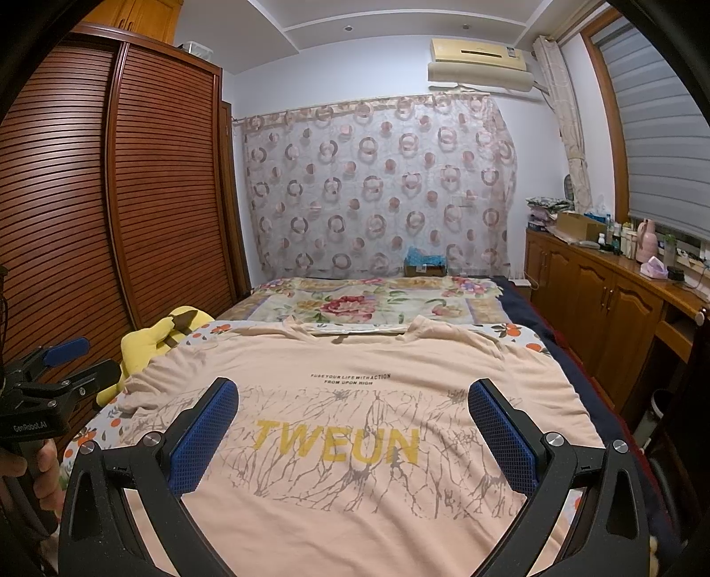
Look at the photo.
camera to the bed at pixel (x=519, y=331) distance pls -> The z-distance from the camera to the bed at pixel (x=519, y=331) is 0.42m.
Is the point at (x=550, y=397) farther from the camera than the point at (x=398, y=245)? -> No
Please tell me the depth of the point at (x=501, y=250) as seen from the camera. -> The depth of the point at (x=501, y=250) is 1.99m.
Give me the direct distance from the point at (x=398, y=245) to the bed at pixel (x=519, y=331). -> The point at (x=398, y=245) and the bed at pixel (x=519, y=331) are 1.83m apart.
